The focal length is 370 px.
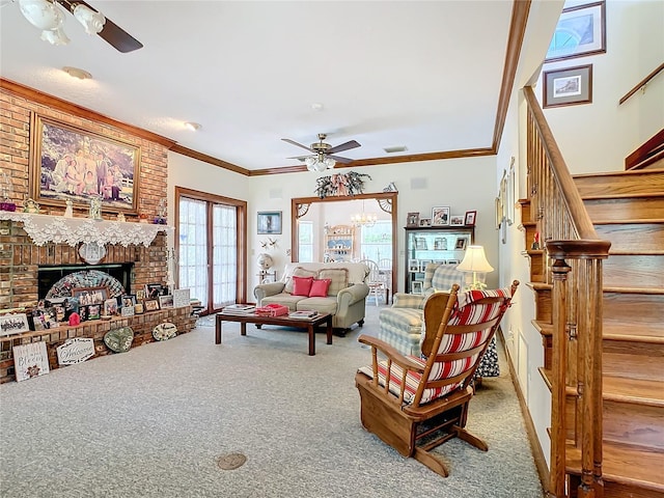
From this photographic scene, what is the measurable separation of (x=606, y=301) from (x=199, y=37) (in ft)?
10.4

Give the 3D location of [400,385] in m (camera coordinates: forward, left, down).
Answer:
(2.10, -0.39, 0.77)

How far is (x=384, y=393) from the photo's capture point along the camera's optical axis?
2209 millimetres

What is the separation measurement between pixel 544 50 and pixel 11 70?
439cm

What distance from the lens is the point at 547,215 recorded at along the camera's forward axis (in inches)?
76.3

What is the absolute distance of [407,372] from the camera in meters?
2.15

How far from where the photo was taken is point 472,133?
521cm

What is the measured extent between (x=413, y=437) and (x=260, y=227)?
598 cm

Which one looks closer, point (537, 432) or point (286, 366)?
point (537, 432)

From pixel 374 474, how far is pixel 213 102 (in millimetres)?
3829

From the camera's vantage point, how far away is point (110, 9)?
248cm

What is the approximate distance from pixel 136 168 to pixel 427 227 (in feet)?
14.6

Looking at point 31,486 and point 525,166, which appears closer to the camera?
point 31,486

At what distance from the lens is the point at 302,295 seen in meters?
5.45

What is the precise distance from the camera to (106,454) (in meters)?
2.12

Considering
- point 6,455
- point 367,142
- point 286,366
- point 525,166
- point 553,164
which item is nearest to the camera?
point 553,164

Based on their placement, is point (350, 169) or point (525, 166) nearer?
point (525, 166)

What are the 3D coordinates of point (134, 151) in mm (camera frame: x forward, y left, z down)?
(5004, 2653, -1302)

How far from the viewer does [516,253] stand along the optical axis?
10.7 feet

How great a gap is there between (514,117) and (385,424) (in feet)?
9.48

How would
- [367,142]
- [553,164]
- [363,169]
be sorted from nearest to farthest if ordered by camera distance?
[553,164]
[367,142]
[363,169]

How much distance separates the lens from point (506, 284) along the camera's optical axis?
4.34 metres

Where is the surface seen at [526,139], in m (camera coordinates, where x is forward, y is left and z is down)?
(2.69, -1.41, -0.79)
